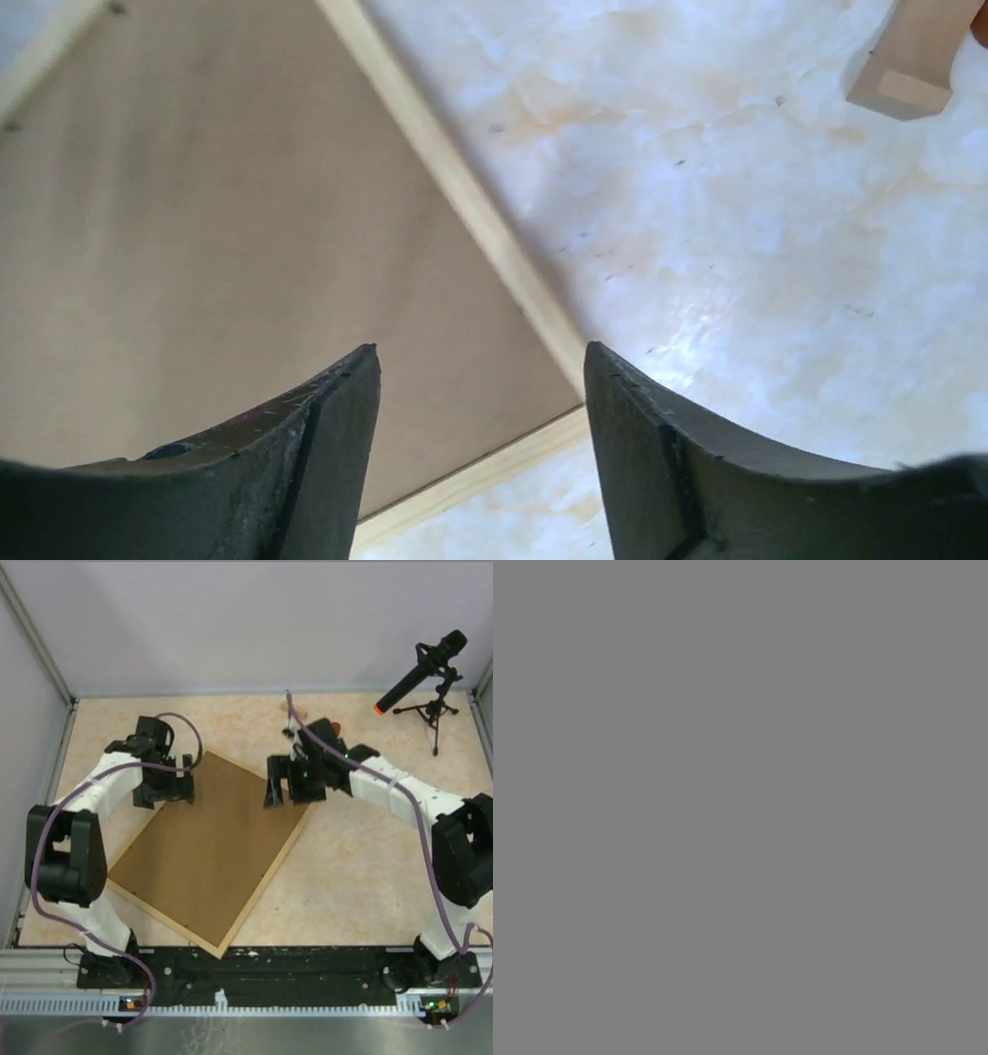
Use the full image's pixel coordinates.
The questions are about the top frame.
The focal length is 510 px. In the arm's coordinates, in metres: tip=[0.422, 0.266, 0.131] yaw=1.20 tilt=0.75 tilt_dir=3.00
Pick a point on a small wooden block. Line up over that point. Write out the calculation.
Small wooden block: at (911, 59)
Where the gripper would land: (528, 294)
Gap right in the picture: about 0.152 m
Gap up in the picture: about 0.101 m
Picture right, in the arm's axes = (cos(yaw), sin(yaw)) = (cos(1.20), sin(1.20)) = (0.362, 0.932)
Picture up, in the arm's axes = (-sin(yaw), cos(yaw)) = (-0.932, 0.362)
Move = gap right * picture right + gap up * picture up = 0.152 * (0.362, 0.932) + 0.101 * (-0.932, 0.362) = (-0.039, 0.178) m
Goal = tip + move = (0.422, 0.266) + (-0.039, 0.178) = (0.383, 0.444) m
Length of the move = sqrt((-0.039)^2 + 0.178^2) = 0.182 m
Already lined up (within 0.02 m)? 0.182 >= 0.02, so no
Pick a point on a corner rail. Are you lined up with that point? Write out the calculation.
Corner rail: at (466, 210)
Where the gripper would land: (528, 294)
Gap right in the picture: about -0.031 m
Gap up in the picture: about 0.042 m
Picture right, in the arm's axes = (cos(yaw), sin(yaw)) = (cos(1.20), sin(1.20)) = (0.362, 0.932)
Picture up, in the arm's axes = (-sin(yaw), cos(yaw)) = (-0.932, 0.362)
Move = gap right * picture right + gap up * picture up = -0.031 * (0.362, 0.932) + 0.042 * (-0.932, 0.362) = (-0.050, -0.014) m
Goal = tip + move = (0.422, 0.266) + (-0.050, -0.014) = (0.372, 0.252) m
Length of the move = sqrt((-0.050)^2 + (-0.014)^2) = 0.052 m
Lined up (within 0.02 m)? 0.052 >= 0.02, so no
